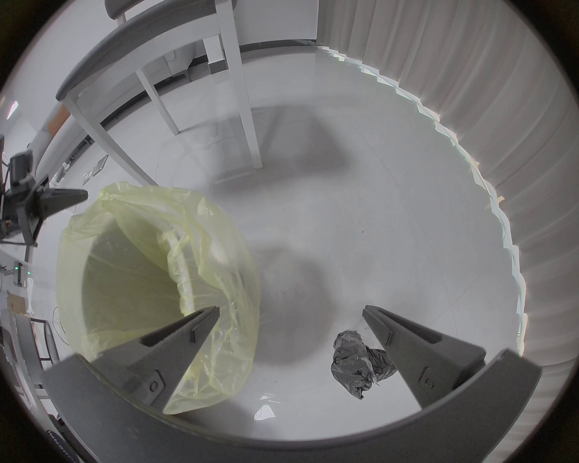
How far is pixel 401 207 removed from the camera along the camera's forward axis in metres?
0.40

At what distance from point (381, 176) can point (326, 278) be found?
0.37m

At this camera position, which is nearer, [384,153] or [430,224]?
[430,224]

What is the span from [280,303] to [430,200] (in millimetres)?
572

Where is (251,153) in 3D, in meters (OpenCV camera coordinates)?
(-0.102, -0.211, 0.390)

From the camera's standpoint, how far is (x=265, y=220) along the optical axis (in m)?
0.39

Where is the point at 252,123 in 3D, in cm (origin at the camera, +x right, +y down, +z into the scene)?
(-8.5, -24.5, 30.8)

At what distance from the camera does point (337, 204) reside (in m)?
0.41

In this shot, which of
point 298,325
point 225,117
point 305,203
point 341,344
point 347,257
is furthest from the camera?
point 225,117

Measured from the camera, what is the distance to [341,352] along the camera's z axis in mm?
219

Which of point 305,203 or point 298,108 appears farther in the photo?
point 298,108

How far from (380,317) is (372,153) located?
568 millimetres

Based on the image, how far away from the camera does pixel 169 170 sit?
18.43 inches

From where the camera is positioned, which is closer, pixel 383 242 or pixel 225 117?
pixel 383 242

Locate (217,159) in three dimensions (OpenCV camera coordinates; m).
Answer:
(-0.244, -0.244, 0.471)

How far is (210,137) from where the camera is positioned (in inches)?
20.25

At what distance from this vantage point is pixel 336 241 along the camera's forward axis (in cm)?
37.3

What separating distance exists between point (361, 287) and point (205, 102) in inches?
42.19

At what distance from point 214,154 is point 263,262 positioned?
1.355 ft

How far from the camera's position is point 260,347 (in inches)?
11.52

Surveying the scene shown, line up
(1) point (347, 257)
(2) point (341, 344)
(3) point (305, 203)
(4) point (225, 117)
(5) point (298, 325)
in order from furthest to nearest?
(4) point (225, 117) → (3) point (305, 203) → (1) point (347, 257) → (5) point (298, 325) → (2) point (341, 344)

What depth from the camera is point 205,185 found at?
436 mm

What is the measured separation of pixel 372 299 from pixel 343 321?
3.37 inches
